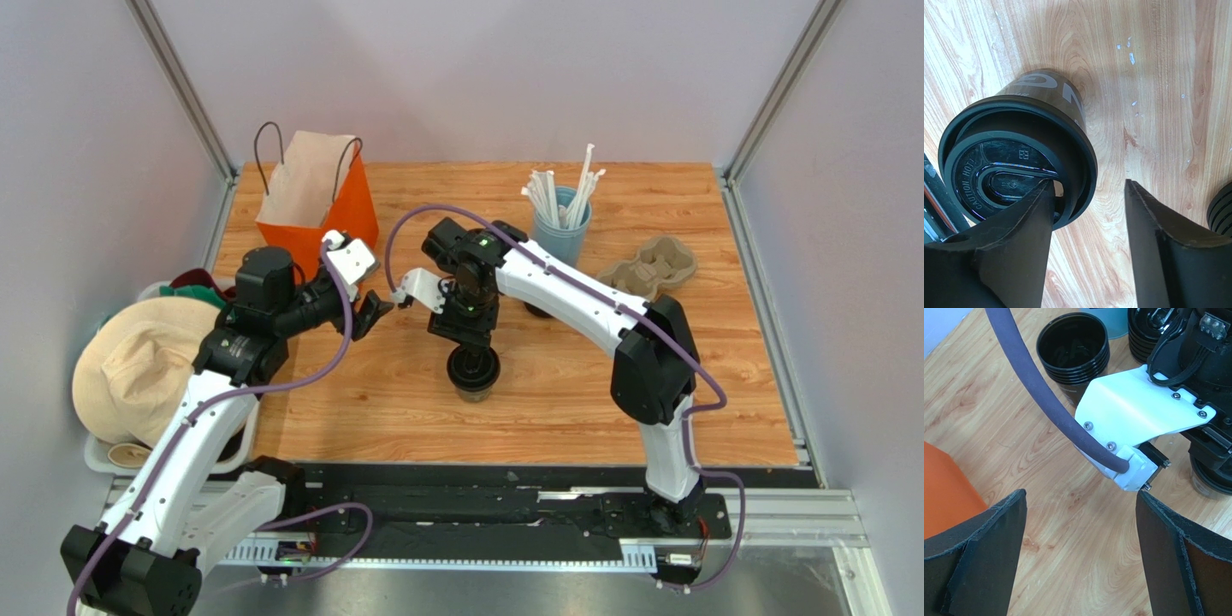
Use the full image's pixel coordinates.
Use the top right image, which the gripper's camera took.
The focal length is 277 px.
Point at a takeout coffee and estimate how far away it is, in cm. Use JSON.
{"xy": [1012, 161], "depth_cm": 13.3}
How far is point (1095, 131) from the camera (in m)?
0.252
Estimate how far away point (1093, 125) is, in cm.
24.9
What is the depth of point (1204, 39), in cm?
20.3
